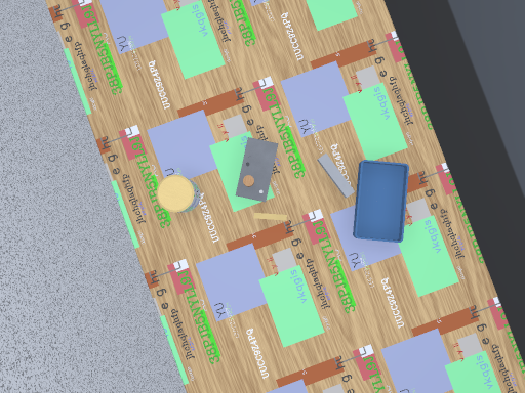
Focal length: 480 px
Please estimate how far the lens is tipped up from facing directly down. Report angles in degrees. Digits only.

2

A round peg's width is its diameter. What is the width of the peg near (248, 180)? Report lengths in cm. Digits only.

2

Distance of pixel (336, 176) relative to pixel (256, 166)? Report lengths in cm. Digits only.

17

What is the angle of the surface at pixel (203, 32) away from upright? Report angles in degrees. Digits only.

90

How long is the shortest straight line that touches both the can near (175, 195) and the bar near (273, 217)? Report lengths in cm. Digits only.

12

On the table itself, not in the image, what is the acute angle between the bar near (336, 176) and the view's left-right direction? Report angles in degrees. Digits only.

54

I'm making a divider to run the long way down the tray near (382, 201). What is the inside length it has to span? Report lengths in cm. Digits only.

16

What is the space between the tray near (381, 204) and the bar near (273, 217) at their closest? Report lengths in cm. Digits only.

15

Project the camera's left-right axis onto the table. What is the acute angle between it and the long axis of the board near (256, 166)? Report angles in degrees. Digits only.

78

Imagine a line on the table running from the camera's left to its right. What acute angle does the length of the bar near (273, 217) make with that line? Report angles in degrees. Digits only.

4

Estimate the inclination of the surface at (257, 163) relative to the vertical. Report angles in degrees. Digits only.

90

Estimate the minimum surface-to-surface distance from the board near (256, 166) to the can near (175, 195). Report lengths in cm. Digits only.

8

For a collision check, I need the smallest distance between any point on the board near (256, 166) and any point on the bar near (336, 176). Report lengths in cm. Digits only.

9

